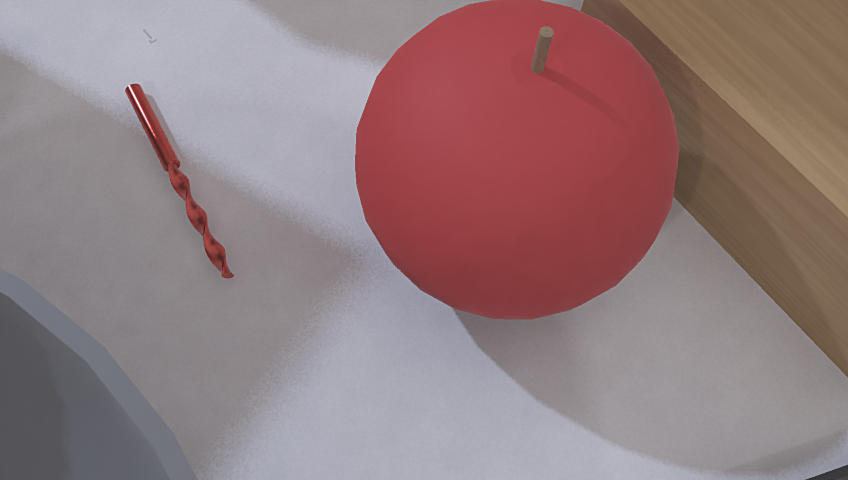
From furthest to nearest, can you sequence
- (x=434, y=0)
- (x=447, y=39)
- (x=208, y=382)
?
(x=434, y=0)
(x=208, y=382)
(x=447, y=39)

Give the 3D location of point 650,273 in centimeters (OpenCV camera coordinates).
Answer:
(5.8, 0.9, 20.4)

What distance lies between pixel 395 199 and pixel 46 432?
78mm

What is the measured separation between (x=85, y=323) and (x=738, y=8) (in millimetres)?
175

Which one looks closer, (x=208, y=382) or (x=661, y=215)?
(x=661, y=215)

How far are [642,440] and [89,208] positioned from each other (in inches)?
5.90

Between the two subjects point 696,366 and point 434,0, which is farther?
point 434,0

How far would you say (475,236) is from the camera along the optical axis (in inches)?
5.91

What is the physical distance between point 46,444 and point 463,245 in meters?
0.086

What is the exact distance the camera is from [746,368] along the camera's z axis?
19.4cm

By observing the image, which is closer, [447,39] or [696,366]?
[447,39]

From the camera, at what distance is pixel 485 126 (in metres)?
0.146

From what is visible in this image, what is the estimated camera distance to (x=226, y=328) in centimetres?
19.3

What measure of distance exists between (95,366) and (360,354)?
87mm

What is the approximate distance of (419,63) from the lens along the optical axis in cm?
15.7

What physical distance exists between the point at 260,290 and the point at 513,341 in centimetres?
6.4

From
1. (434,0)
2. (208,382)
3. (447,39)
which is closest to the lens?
(447,39)

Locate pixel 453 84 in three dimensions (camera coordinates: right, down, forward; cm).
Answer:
(0.6, -2.9, 15.0)

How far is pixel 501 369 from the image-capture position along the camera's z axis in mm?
191

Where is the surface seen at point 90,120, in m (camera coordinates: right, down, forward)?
(-0.092, -0.033, 0.219)

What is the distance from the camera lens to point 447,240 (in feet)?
0.502

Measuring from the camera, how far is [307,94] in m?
0.225

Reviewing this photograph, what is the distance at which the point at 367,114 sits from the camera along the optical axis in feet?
0.546
